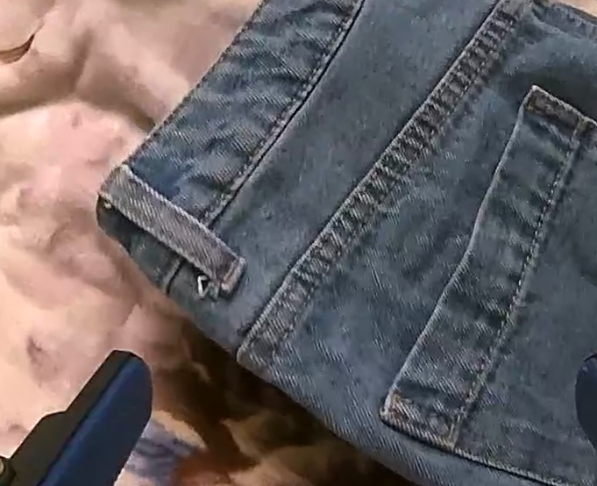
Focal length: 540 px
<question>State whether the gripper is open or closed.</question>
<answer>The gripper is open.</answer>
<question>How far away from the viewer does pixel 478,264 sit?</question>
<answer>Roughly 17.7 cm.</answer>
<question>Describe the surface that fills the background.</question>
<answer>It is a soft-looking, rumpled surface in pale pink and cream tones with some darker brown patches.</answer>
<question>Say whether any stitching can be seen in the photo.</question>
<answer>Yes, there is visible stitching.</answer>
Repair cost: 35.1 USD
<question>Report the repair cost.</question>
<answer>35.1 USD</answer>
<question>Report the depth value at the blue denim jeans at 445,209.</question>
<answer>17.9 cm.</answer>
